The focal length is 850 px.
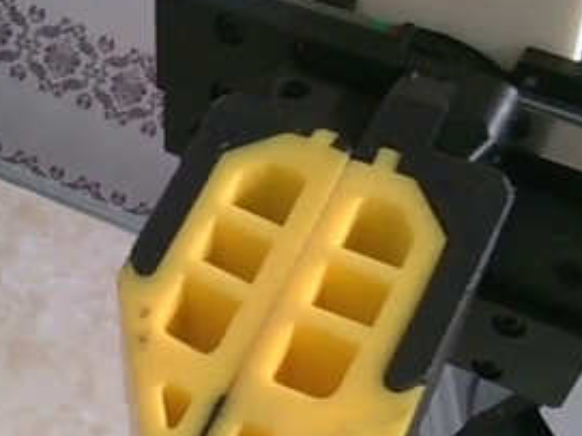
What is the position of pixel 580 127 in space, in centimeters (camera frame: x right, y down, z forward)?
(5.0, -1.5, 15.4)

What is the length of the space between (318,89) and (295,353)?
49mm

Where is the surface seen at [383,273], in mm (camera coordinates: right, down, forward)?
(14, 9, 130)

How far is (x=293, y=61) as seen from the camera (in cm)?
16.0

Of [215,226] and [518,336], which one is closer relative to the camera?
[215,226]

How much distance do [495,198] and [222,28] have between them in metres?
0.062

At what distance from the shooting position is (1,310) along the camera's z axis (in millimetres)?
547

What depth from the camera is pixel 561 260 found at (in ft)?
0.543

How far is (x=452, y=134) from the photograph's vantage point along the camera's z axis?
0.467 ft

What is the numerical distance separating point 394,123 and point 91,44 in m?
0.585

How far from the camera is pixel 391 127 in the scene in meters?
0.142

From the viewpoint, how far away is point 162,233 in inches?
5.33

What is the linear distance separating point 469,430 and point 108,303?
0.265 metres

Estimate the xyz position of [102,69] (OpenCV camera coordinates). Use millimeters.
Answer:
(-157, -122, 697)

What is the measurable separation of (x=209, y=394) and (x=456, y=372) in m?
0.631

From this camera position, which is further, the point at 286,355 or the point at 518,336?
the point at 518,336

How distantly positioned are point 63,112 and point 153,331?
626 mm

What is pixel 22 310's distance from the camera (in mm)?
557

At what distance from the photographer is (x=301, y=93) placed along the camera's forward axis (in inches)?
6.11

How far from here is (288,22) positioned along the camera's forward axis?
158 millimetres
